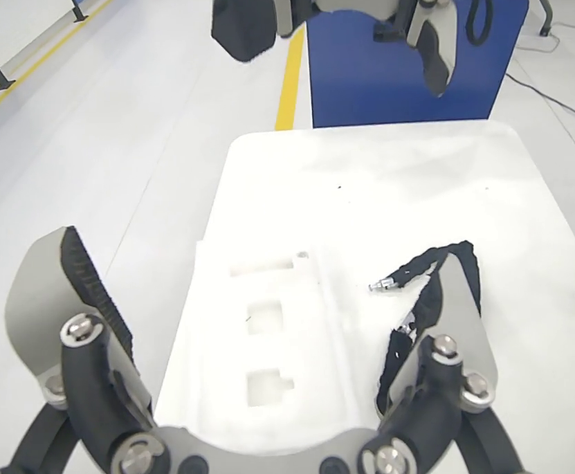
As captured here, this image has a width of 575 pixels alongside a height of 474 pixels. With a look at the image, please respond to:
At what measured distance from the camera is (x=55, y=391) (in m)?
0.073

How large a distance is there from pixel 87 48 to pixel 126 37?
376mm

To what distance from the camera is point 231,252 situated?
531mm

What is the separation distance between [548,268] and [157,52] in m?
2.979

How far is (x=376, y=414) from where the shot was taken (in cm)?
38.8

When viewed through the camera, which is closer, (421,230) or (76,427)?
(76,427)

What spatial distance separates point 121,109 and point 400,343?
2.314m

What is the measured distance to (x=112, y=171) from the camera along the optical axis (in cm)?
172.5

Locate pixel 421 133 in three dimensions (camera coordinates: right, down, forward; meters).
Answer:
(0.281, -0.217, 0.710)

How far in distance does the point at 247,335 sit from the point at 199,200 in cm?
117.8

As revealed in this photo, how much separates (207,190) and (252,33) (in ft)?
4.536

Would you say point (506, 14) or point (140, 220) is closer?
point (506, 14)

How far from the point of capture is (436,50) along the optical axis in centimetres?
18.2

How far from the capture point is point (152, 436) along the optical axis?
61mm

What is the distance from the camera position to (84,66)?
265.1cm

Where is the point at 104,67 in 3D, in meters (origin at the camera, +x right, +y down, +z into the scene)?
(-1.498, -1.390, 2.582)

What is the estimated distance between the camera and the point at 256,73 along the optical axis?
2.175 m

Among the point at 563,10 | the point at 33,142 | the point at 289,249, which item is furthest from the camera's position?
the point at 563,10

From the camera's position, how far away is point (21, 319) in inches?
2.89

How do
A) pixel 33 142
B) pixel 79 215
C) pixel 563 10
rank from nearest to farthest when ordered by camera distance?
1. pixel 79 215
2. pixel 33 142
3. pixel 563 10

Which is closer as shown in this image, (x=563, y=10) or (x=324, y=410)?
(x=324, y=410)

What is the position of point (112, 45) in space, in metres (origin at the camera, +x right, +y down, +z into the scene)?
(-1.575, -1.732, 2.843)

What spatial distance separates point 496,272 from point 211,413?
0.437 meters
